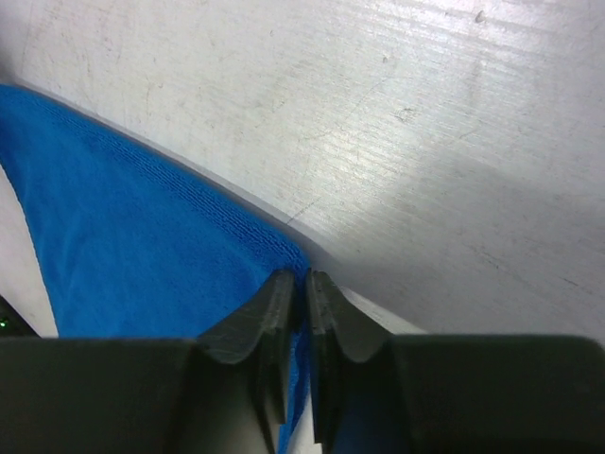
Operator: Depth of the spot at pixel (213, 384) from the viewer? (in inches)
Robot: 1.4 inches
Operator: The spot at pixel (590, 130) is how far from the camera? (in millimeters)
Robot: 88 millimeters
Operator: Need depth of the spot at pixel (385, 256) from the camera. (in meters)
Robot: 0.134 meters
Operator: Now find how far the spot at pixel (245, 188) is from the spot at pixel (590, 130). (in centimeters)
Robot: 11.9 centimeters
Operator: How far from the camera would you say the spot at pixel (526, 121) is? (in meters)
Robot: 0.095 meters
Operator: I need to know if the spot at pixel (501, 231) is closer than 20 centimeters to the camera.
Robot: yes
